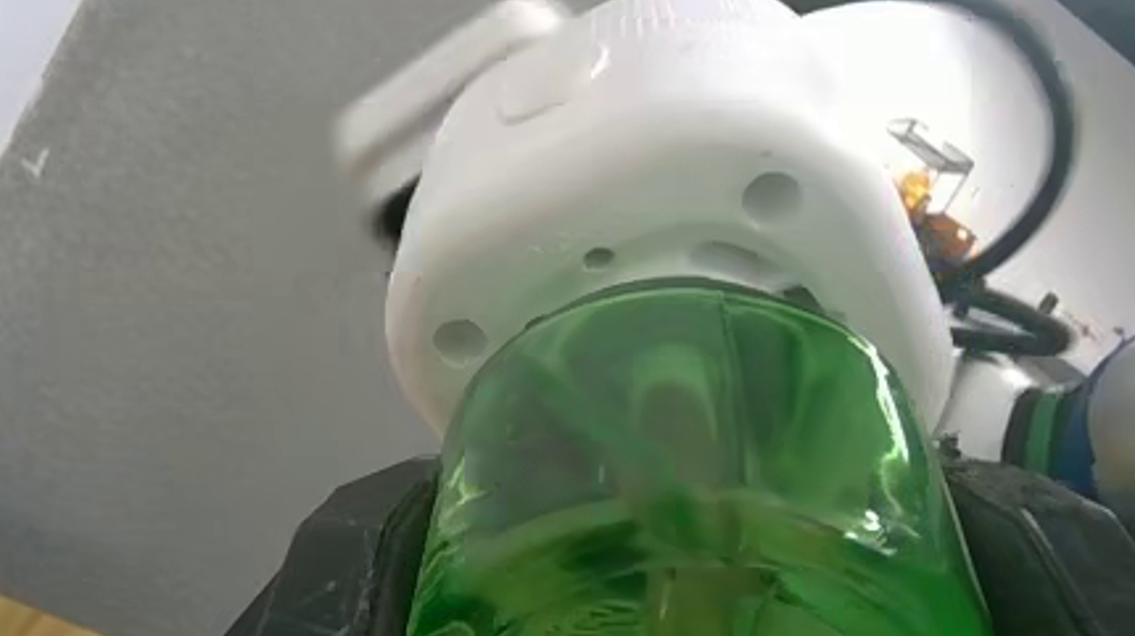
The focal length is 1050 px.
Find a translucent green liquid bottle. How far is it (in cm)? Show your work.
Position in the image: (700, 634)
Endpoints: (423, 567), (970, 567)
Size in the image = 970 - 423 = 547 px
Physical size ≈ 3.9 cm
Depth = focal length · physical size / size in the image = 1050 · 3.9 / 547 = 7.5 cm
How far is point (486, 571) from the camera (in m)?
0.07
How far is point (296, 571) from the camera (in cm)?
7.4
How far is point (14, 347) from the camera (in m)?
0.58
